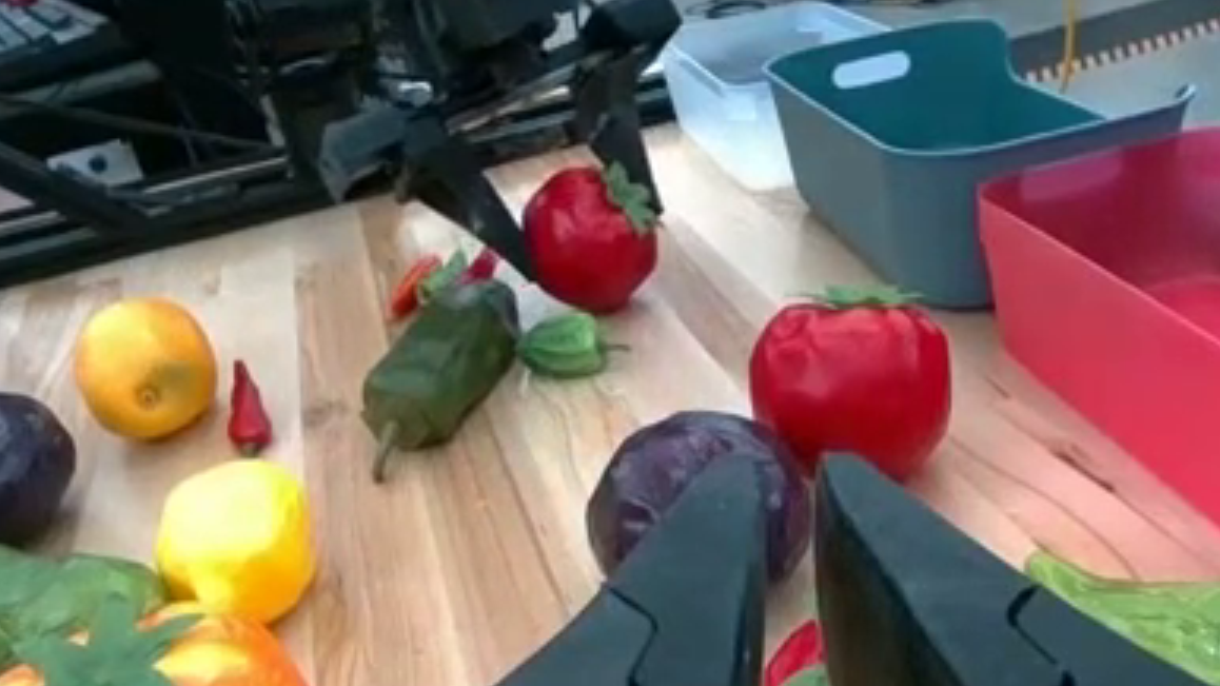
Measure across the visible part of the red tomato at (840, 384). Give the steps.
Physical size ≈ 6.4 cm
Edge pixels: (750, 384), (949, 384)
Apparent size = 949 − 750 = 199 px
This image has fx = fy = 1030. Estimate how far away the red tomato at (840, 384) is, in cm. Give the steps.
Depth = focal length × physical size ÷ apparent size = 1030 × 6.4 ÷ 199 = 33.1 cm
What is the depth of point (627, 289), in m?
0.484
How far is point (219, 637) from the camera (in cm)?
25.1
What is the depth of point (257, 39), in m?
0.623
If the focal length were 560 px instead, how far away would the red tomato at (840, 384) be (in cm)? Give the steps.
Depth = focal length × physical size ÷ apparent size = 560 × 6.4 ÷ 199 = 18.0 cm
